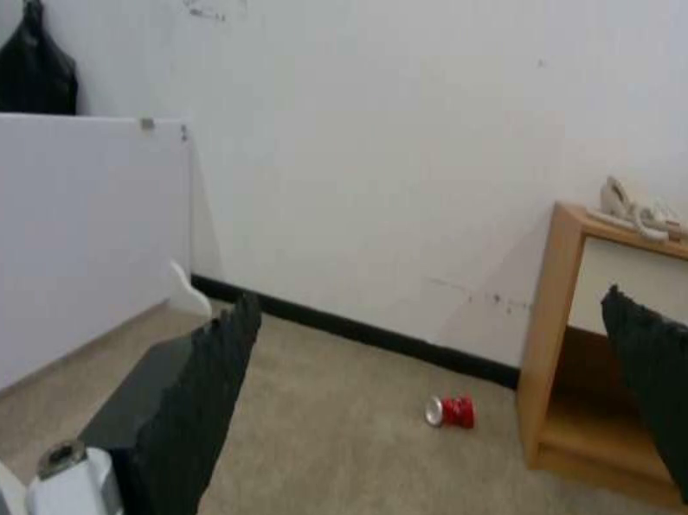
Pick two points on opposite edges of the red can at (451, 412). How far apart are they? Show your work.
Actual size ≈ 12.4 cm
Edge pixels: (425, 412), (474, 412)
Size in pixels = 474 - 425 = 49 px
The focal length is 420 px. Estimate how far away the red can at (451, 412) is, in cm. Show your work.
Distance from the camera = focal length × actual size / size in pixels = 420 × 12.4 / 49 = 106.3 cm
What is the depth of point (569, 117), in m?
1.08
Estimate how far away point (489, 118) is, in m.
1.11
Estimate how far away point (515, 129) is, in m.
1.11
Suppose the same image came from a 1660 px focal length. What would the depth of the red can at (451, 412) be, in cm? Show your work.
Distance from the camera = focal length × actual size / size in pixels = 1660 × 12.4 / 49 = 420.1 cm
